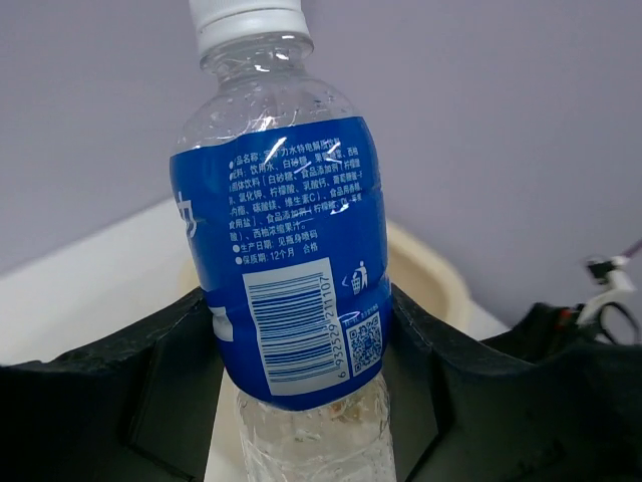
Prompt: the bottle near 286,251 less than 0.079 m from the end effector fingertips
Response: Yes

